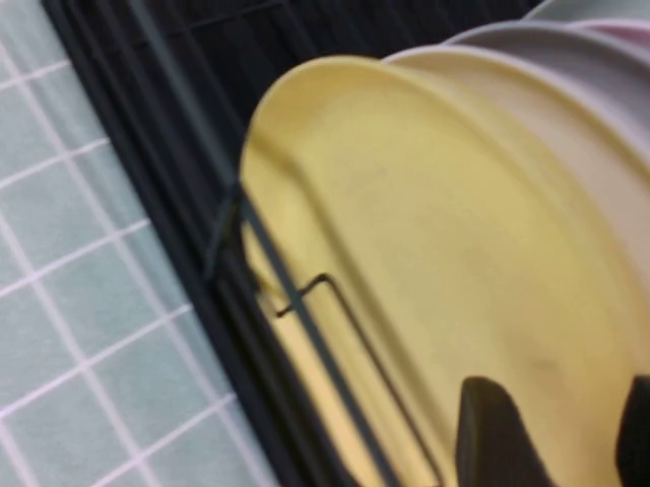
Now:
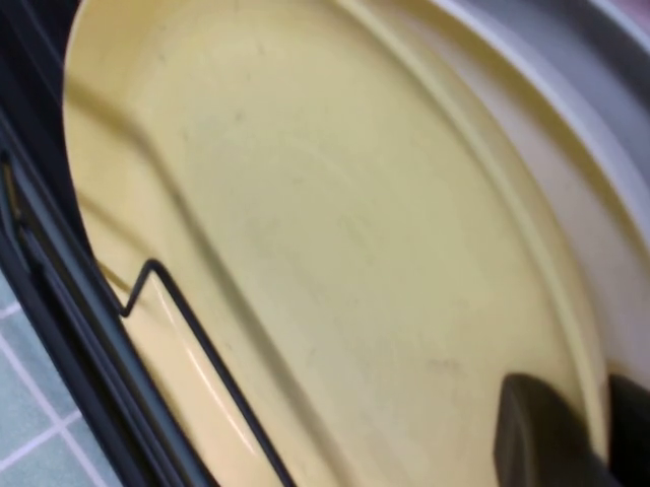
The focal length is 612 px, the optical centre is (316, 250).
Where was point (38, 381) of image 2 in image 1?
[202, 368]
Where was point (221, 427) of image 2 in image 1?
hidden
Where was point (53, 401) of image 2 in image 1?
[213, 385]
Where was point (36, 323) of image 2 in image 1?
[203, 321]
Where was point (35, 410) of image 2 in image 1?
[199, 391]
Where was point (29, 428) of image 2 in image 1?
[195, 406]
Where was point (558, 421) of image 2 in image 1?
on the gripper
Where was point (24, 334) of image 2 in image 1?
[193, 329]
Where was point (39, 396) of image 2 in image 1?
[203, 380]
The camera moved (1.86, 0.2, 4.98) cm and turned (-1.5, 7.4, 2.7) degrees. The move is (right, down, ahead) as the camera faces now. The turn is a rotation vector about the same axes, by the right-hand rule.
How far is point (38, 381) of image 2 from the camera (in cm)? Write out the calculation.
In image 1: (202, 368)
Lens distortion: small
With the camera's turn undone = (202, 368) rotated by (1.5, -7.4, -2.7) degrees = (124, 362)
Disparity in x = 124 - 38 = 86 px
Pixels from centre = 124 - 316 = -192 px
Depth = (focal length · move right - pixels from centre · move ahead) / disparity = (612 · 1.86 - (-192) · 4.98) / 86 = (1138.32 - (-956.16)) / 86 = 2094.48 / 86 = 24.4 cm
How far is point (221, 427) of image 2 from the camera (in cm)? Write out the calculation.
In image 1: hidden, so can't triangulate
Estimated depth ≈ 23.4 cm
